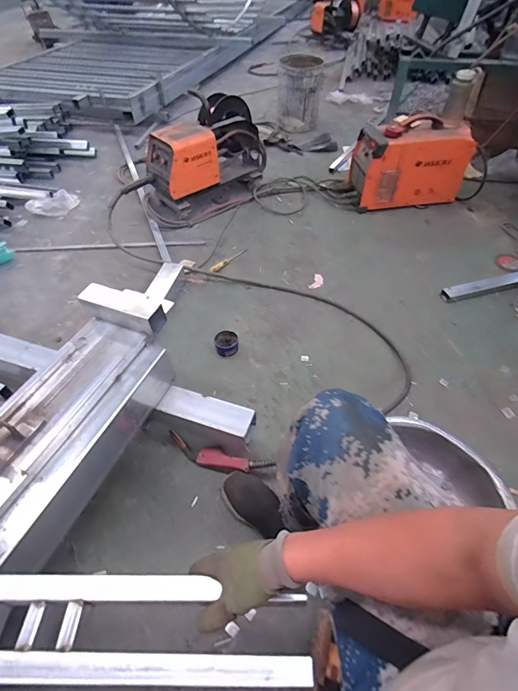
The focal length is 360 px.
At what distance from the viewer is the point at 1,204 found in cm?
158.7

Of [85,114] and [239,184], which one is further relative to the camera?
[85,114]

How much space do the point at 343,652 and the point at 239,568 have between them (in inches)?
6.18

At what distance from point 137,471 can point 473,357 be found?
41.62 inches

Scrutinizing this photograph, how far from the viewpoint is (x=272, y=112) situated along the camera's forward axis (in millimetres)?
2213

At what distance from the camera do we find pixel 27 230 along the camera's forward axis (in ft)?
5.221

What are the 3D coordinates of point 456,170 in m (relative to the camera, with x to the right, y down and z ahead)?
(0.832, -0.738, 1.523)

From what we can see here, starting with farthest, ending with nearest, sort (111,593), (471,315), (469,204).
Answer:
(469,204) → (471,315) → (111,593)

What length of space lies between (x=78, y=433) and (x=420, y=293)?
1.203 m

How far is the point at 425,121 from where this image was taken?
1440 millimetres

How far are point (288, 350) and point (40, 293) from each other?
0.958 meters

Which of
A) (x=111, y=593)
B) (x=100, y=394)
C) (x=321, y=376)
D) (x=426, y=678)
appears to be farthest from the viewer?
(x=321, y=376)

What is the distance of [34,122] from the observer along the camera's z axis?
1980 millimetres

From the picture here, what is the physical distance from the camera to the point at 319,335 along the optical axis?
47.46 inches

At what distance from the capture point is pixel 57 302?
1.327m

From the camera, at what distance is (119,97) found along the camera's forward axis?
1927 millimetres

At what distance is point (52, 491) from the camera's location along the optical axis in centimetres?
65.0

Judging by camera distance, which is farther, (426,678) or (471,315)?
(471,315)

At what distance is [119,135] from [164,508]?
6.616 feet

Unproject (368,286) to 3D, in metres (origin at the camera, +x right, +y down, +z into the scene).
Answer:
(0.417, -0.225, 1.376)

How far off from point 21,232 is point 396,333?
1598 mm

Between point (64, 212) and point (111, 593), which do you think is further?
point (64, 212)

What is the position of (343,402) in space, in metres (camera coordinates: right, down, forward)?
(0.122, 0.083, 0.525)
